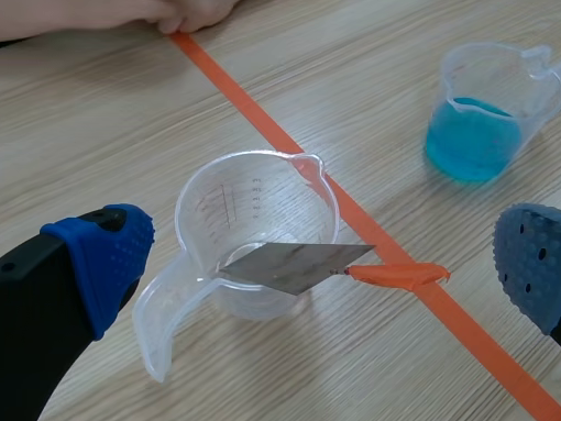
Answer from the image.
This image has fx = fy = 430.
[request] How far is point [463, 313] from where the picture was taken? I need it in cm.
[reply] 30.7 centimeters
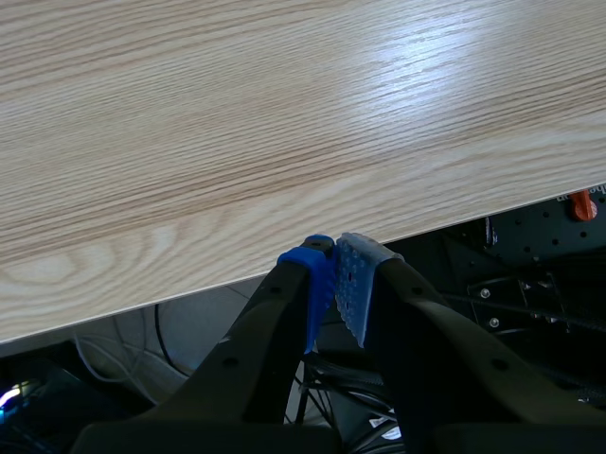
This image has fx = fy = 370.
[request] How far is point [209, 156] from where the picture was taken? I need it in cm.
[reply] 18.2 centimeters
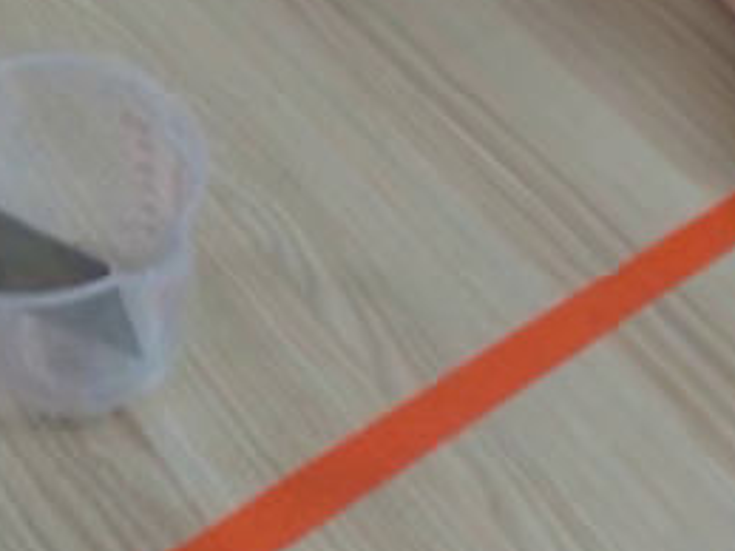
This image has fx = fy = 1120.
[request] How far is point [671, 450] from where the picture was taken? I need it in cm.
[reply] 38.4 centimeters
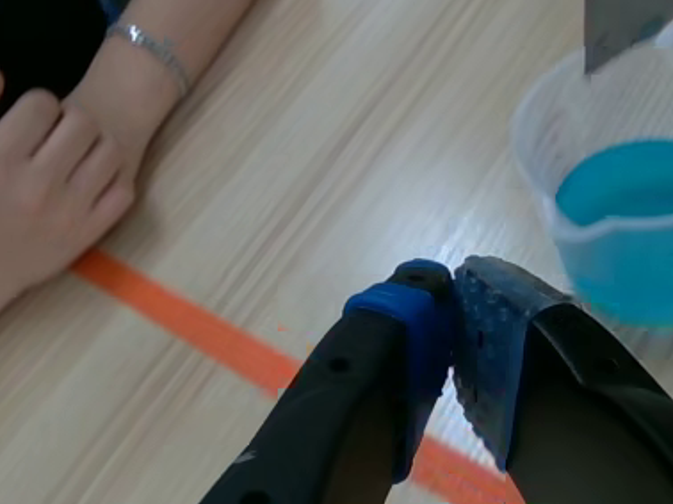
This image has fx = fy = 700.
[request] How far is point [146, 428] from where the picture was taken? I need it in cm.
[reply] 35.3 centimeters
